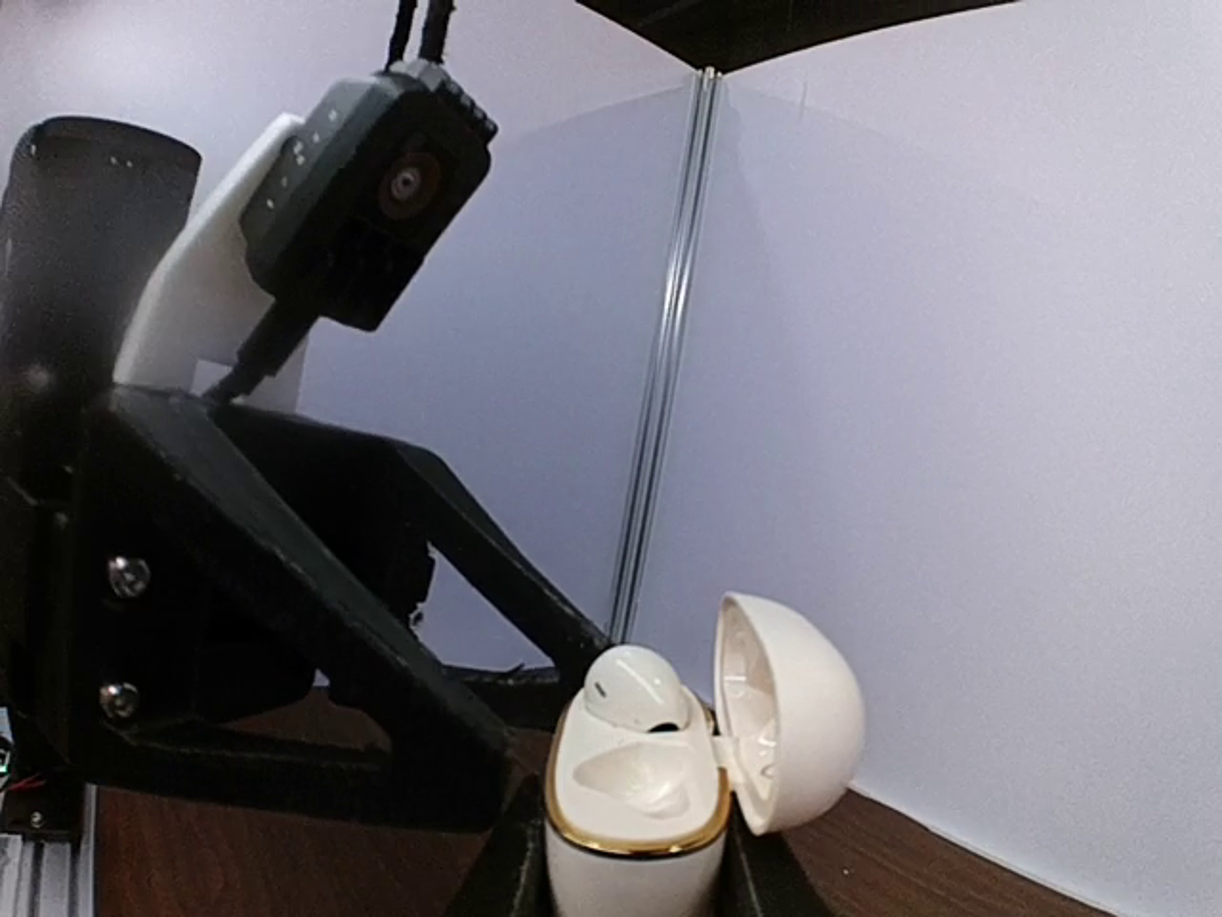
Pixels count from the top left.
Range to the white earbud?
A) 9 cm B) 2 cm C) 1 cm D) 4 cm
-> A
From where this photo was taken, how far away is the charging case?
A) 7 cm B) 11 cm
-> A
